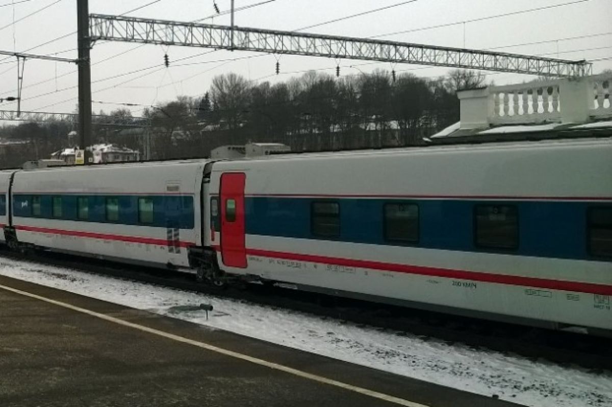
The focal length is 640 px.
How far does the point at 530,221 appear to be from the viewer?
8242 millimetres

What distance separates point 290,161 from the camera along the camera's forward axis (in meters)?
11.7

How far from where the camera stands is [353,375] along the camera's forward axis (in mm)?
7387

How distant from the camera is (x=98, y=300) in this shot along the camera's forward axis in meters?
12.4

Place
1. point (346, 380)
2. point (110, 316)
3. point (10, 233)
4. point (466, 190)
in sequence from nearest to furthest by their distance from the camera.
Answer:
1. point (346, 380)
2. point (466, 190)
3. point (110, 316)
4. point (10, 233)

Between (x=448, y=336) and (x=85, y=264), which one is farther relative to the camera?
(x=85, y=264)

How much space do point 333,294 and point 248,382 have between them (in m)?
4.19

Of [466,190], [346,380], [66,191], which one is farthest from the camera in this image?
[66,191]

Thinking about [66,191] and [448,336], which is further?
[66,191]

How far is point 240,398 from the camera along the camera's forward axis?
6.55 m

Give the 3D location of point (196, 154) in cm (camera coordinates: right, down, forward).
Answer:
(-684, -302, 3975)

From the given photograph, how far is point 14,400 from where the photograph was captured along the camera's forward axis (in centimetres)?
643

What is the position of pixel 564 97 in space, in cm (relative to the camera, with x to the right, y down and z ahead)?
(628, -256, 1550)

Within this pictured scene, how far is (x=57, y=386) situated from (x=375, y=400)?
11.2 feet

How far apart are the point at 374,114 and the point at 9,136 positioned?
37.6m

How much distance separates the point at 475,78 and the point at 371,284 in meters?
32.0

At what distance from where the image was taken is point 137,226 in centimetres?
1567

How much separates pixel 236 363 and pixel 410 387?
2.19m

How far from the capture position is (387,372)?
298 inches

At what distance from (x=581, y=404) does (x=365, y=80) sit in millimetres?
30860

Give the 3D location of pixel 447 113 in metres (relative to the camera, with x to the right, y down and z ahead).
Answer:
(7.40, -4.69, 33.41)

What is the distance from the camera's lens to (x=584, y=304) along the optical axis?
7.72 metres
